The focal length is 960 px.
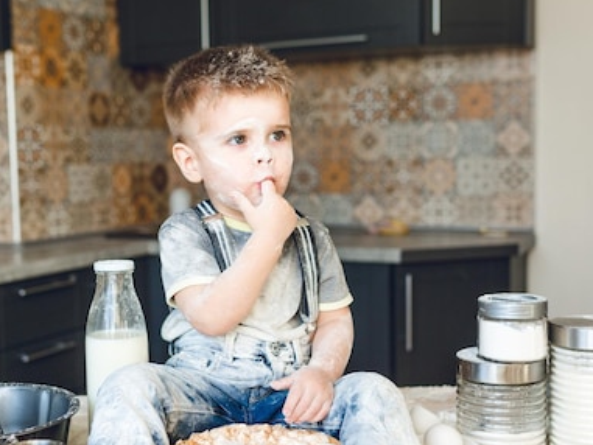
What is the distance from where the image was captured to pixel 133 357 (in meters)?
1.21

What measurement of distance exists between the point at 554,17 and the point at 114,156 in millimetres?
1679

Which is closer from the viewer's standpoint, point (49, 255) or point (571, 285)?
point (49, 255)

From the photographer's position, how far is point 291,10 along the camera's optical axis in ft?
11.1

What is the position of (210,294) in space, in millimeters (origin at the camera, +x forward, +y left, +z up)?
(1204, 107, -91)

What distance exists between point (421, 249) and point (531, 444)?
1.82 metres

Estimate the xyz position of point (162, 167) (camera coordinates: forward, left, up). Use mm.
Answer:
(3994, 556, 229)

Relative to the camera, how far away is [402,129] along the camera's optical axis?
3613 mm

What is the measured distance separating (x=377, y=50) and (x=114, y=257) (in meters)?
1.16

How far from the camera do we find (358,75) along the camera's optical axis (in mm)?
3658

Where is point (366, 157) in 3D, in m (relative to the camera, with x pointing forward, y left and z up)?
(3.68, -0.27, 0.24)

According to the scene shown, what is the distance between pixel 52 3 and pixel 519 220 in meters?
1.82

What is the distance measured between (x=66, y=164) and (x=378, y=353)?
1.31 meters

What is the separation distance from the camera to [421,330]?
9.93 ft

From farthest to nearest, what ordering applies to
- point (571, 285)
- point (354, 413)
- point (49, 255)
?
point (571, 285) → point (49, 255) → point (354, 413)

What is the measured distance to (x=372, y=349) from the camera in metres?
3.03

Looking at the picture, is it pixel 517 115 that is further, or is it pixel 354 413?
pixel 517 115

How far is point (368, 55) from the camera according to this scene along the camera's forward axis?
3612mm

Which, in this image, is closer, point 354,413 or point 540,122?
point 354,413

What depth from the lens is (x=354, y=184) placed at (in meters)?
3.71

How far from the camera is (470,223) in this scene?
11.7 feet

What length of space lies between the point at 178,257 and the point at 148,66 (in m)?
2.59

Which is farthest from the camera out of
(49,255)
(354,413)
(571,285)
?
(571,285)
